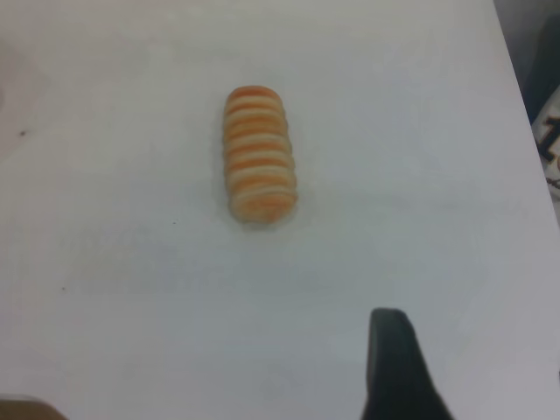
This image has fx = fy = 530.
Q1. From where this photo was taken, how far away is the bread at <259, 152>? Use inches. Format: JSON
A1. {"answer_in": 18.3}

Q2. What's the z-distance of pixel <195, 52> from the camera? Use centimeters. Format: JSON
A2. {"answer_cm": 57.9}

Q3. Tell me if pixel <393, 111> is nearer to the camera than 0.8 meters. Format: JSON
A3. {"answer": true}

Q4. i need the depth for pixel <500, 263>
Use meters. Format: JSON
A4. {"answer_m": 0.475}

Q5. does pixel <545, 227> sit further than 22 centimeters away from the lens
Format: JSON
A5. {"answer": true}

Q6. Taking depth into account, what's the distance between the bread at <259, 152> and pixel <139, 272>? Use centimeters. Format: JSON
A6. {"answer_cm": 14.4}

